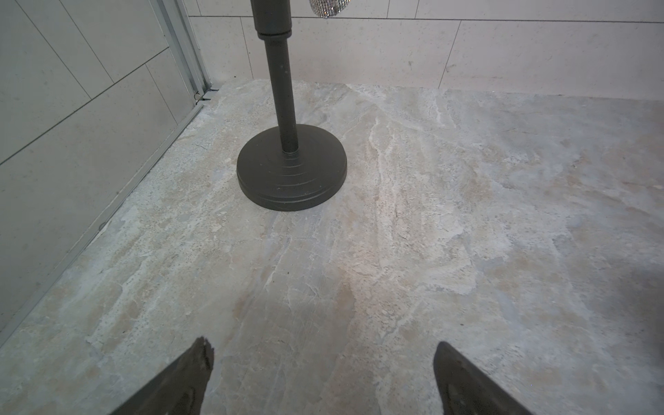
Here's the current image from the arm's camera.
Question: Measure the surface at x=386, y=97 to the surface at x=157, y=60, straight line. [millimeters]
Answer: 312

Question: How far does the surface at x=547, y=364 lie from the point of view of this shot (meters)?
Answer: 0.135

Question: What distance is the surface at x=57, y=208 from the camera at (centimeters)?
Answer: 23.0

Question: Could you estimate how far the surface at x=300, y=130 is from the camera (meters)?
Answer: 0.249

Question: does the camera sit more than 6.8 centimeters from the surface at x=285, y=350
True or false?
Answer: true

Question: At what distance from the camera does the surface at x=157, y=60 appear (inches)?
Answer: 12.3

